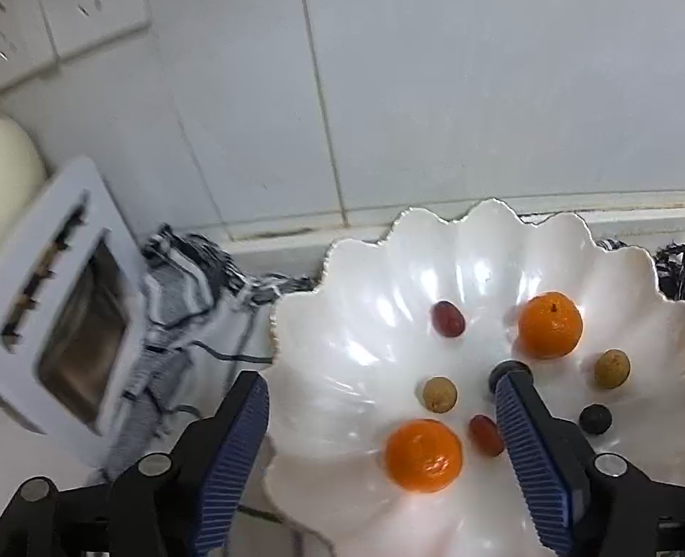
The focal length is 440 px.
Do you think the spot at pixel x=278, y=228 or the spot at pixel x=255, y=113 is closer to the camera? Return JSON.
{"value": "spot at pixel x=255, y=113"}
the camera and the spot at pixel x=222, y=99 less than 0.7 m apart? Return JSON.
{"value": true}
How far from the camera would you say the spot at pixel x=383, y=281 is (m)? Return JSON.
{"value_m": 0.317}
If I drew a straight line from the spot at pixel x=222, y=99 to the spot at pixel x=255, y=113, how long would it be (m)? Return JSON.
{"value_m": 0.026}
Looking at this photo, is the spot at pixel x=191, y=256 or the spot at pixel x=645, y=312 farther from where the picture was taken? Return JSON.
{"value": "spot at pixel x=191, y=256"}
